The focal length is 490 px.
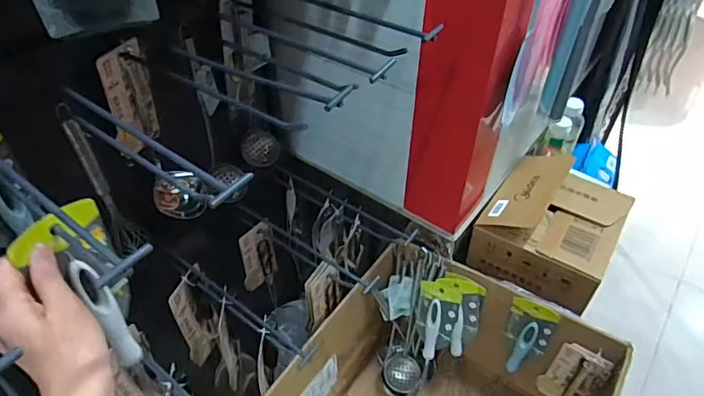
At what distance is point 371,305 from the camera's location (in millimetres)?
886

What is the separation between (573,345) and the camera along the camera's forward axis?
74.6 cm

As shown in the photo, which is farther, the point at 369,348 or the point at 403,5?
the point at 369,348

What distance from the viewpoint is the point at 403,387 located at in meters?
0.937

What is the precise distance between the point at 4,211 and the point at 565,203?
0.819m

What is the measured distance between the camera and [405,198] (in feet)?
2.808

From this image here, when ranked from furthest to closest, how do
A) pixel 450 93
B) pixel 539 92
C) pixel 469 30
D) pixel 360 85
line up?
pixel 539 92 → pixel 360 85 → pixel 450 93 → pixel 469 30

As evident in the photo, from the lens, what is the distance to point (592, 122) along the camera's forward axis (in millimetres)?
1247

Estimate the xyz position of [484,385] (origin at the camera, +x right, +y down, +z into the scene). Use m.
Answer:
(0.260, 0.370, 0.962)

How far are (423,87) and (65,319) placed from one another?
0.514 meters

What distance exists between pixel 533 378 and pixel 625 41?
0.754 metres

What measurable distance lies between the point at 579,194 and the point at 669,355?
0.921 metres

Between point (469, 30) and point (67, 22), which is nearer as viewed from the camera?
point (67, 22)

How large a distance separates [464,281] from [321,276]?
25.3 cm

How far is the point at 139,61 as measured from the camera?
59.2 cm

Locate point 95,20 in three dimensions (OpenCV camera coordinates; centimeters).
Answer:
(-23.5, -16.3, 44.7)

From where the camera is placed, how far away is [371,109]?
756 millimetres

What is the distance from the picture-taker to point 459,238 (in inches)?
33.16

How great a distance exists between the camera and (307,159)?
0.964 m

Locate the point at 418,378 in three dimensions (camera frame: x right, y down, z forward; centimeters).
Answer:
(12.8, 34.7, 93.8)

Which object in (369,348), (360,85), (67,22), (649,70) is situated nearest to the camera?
(67,22)

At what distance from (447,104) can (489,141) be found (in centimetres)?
16.4
